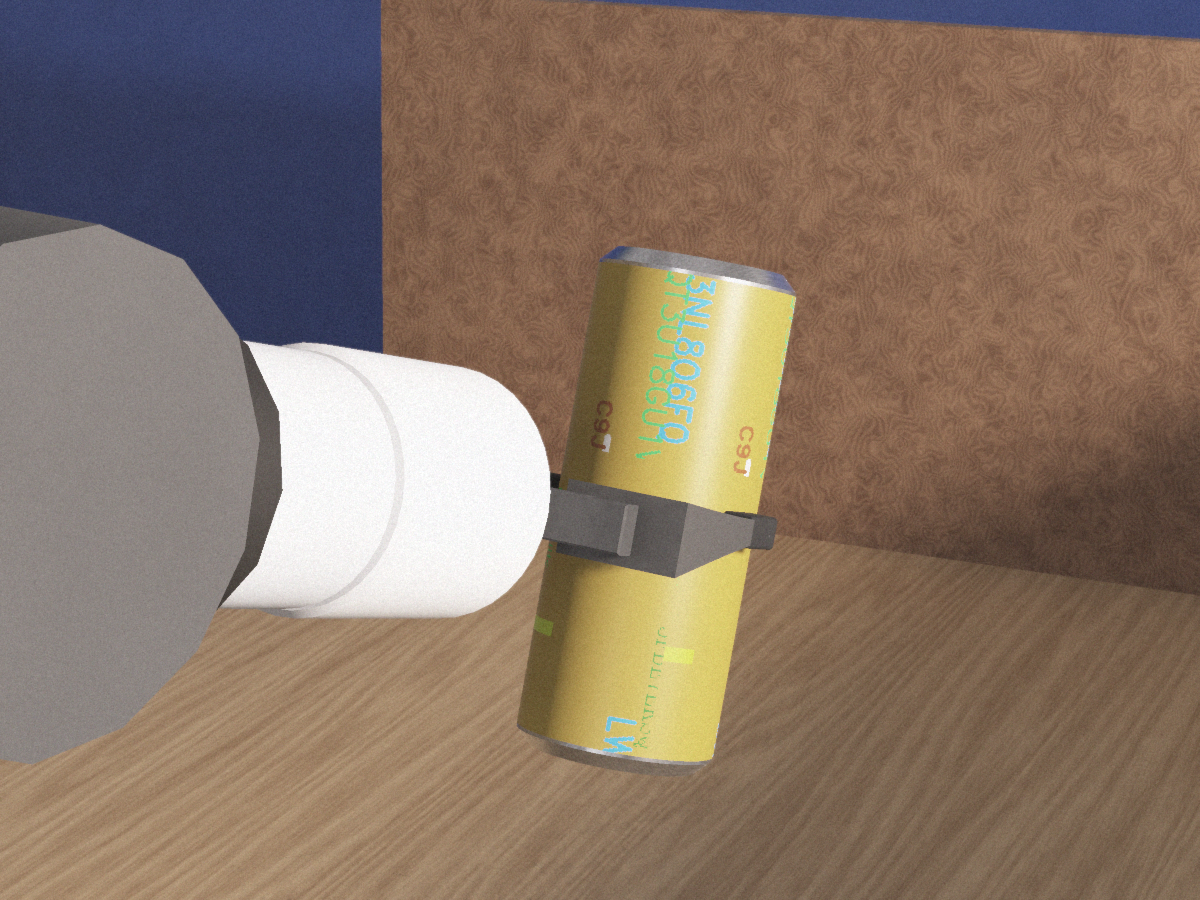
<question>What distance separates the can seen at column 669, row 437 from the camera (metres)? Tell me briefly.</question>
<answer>About 0.649 m.</answer>
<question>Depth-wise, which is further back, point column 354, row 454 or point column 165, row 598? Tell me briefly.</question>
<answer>I think point column 354, row 454.</answer>
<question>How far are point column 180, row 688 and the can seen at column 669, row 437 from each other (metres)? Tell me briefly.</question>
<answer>roughly 0.970 m</answer>
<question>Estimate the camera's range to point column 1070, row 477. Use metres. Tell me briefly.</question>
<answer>Point column 1070, row 477 sits about 1.786 m away.</answer>
